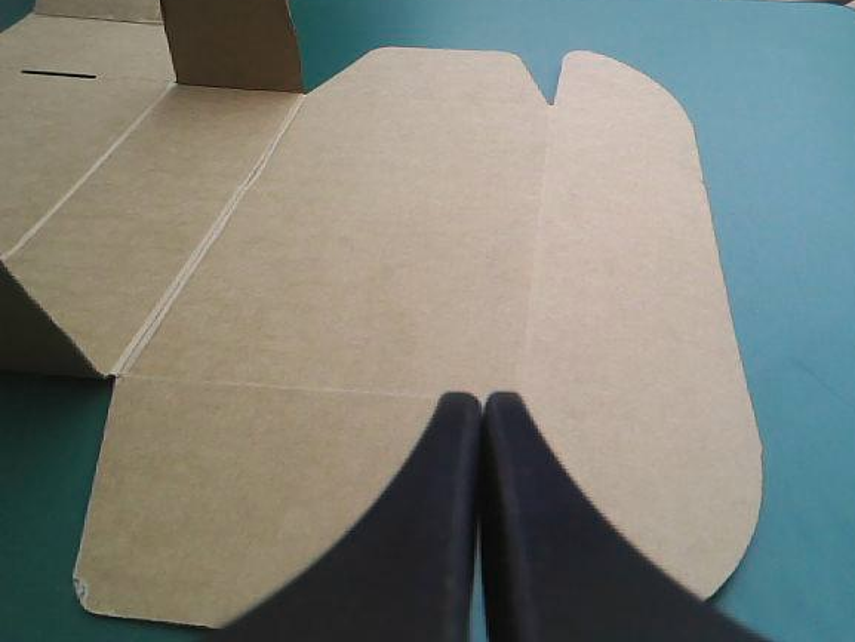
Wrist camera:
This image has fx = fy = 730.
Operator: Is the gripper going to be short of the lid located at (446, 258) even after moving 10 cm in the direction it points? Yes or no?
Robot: yes
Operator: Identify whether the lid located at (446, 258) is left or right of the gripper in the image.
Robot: left
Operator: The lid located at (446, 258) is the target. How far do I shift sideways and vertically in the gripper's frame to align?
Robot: left 1.6 cm / down 7.5 cm
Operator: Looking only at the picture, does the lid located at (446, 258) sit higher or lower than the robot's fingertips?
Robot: higher
